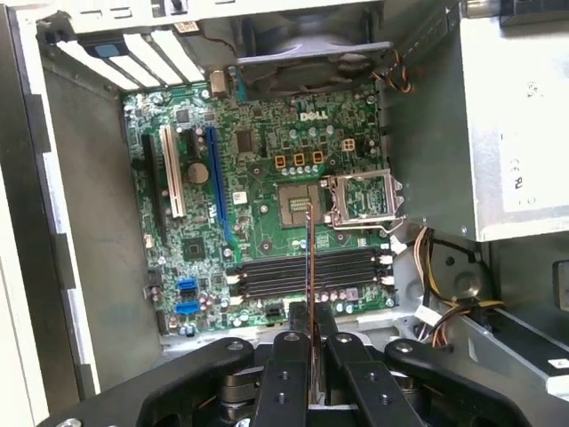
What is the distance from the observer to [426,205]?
0.280 m

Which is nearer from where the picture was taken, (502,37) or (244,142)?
(502,37)

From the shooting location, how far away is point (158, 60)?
10.61 inches

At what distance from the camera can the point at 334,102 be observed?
13.48 inches

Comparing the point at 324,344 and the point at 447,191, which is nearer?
the point at 324,344

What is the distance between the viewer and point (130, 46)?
0.239 meters

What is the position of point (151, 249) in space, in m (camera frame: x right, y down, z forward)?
(-0.134, 0.032, 0.350)

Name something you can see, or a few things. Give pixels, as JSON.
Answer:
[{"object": "ram", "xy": [308, 253]}]

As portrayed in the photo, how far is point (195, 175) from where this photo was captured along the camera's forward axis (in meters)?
0.339

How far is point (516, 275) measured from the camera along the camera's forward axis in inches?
12.92

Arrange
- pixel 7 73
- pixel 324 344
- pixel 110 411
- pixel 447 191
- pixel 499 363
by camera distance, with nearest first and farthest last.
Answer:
1. pixel 110 411
2. pixel 324 344
3. pixel 7 73
4. pixel 447 191
5. pixel 499 363

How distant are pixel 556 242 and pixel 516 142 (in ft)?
0.374

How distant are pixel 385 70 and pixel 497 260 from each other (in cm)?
22.4

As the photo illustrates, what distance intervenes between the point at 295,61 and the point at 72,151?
0.171 meters

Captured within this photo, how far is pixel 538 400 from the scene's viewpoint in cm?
8.1

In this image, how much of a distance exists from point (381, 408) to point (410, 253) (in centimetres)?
31.2

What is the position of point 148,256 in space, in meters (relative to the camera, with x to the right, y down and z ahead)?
(-0.136, 0.039, 0.351)

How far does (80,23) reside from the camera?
7.06 inches
